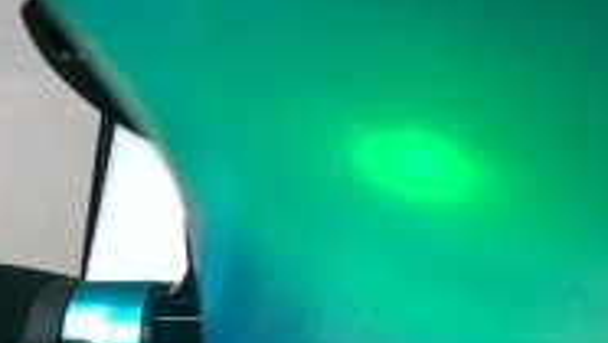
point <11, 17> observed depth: 1670 mm.
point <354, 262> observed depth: 56 mm.
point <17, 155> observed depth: 1330 mm.
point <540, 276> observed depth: 52 mm.
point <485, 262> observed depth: 53 mm.
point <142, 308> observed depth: 88 mm.
